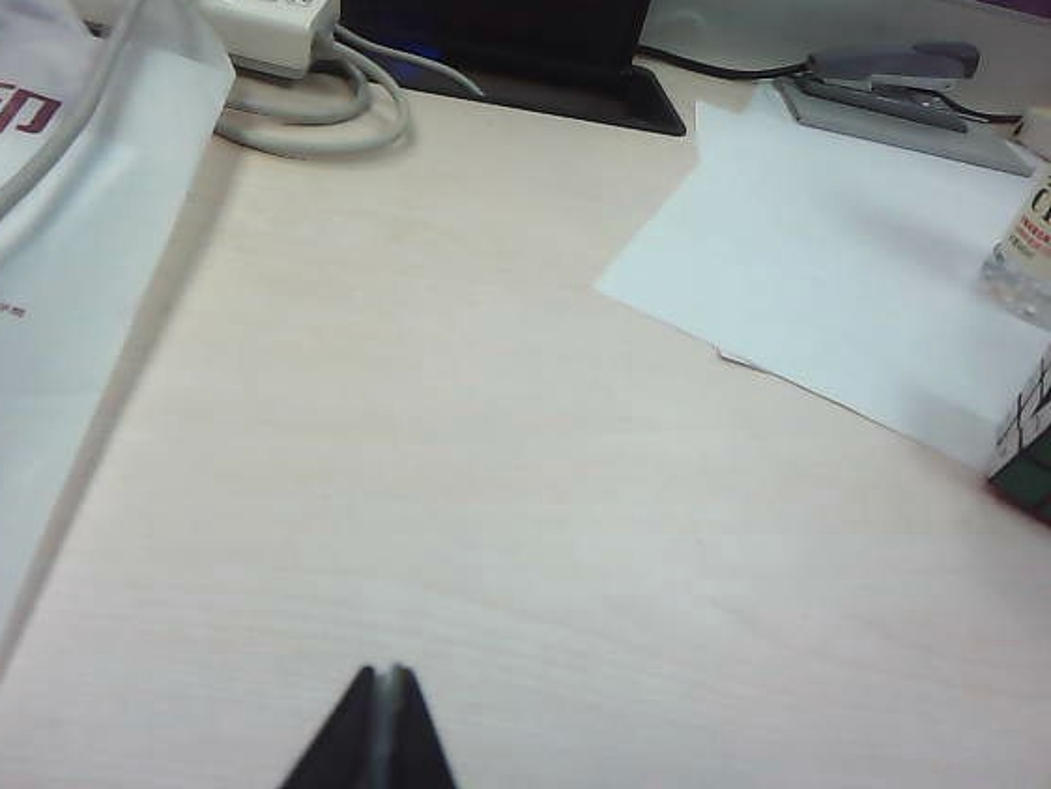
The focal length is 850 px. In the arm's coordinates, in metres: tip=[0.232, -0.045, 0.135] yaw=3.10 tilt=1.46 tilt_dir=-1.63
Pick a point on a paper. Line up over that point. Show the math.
Paper: pixel (820, 255)
Where the gripper would land: below the image
Gap right in the image ≈ 0.217 m
Gap up in the image ≈ 0.352 m
Image right, in the arm's axes = (cos(yaw), sin(yaw)) = (cos(3.10), sin(3.10)) = (-0.999, 0.042)
Image up, in the arm's axes = (-sin(yaw), cos(yaw)) = (-0.042, -0.999)
Move = gap right · image right + gap up · image up = 0.217 · (-0.999, 0.042) + 0.352 · (-0.042, -0.999) = (-0.232, -0.343) m
New position = tip + move = (0.232, -0.045) + (-0.232, -0.343) = (0.000, -0.388) m
Distance to move = √((-0.232)² + (-0.343)²) = 0.414 m
Lined up before moving (within 0.02 m)? 0.414 ≥ 0.02, so no
